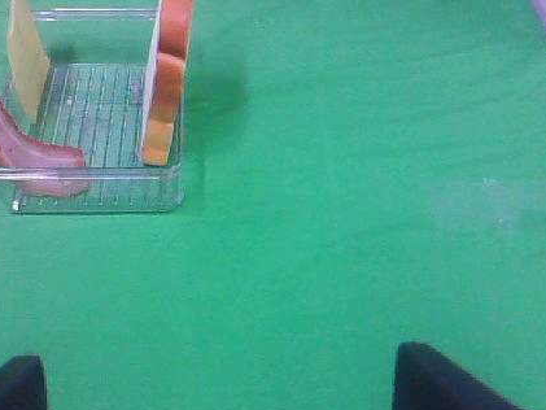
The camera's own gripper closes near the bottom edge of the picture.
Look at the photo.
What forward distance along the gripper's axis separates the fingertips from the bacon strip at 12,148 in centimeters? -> 33.9 centimetres.
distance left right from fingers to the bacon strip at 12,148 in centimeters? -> Left 13.1 centimetres.
